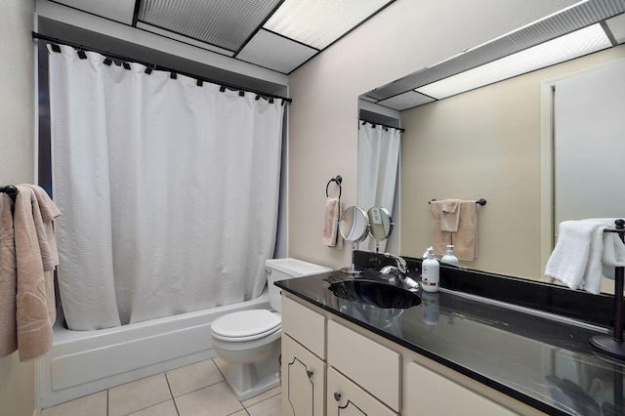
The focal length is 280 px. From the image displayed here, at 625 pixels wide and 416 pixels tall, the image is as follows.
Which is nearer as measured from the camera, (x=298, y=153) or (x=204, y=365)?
(x=204, y=365)

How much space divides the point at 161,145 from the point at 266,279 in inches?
58.0

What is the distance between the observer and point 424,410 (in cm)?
79

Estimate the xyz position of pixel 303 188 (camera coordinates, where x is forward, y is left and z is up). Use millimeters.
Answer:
(2496, 83, 171)

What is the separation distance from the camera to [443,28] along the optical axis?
1.39 metres

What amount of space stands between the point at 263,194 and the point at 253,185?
13cm

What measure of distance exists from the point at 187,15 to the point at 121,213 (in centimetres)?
145

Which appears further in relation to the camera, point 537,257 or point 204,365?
point 204,365

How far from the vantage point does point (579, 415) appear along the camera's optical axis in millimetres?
537

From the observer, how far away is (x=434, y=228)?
1.45m

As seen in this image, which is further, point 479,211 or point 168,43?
point 168,43

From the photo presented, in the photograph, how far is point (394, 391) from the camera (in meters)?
0.87

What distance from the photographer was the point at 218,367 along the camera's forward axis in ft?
6.96

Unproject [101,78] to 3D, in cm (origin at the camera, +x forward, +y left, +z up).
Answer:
(190, 144, 88)

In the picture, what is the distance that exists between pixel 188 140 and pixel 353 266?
1.64 m

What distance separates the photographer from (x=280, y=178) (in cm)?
281

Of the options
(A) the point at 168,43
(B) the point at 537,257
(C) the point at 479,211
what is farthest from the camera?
(A) the point at 168,43

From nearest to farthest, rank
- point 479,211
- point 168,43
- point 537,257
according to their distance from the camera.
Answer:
point 537,257 → point 479,211 → point 168,43

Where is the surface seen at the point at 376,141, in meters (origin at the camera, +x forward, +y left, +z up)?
(1.78, -0.41, 0.43)

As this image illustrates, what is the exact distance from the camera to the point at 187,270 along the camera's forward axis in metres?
2.25

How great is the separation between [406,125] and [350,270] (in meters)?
0.92

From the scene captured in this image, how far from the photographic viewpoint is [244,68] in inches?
96.7

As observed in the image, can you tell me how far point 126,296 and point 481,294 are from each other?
2305mm
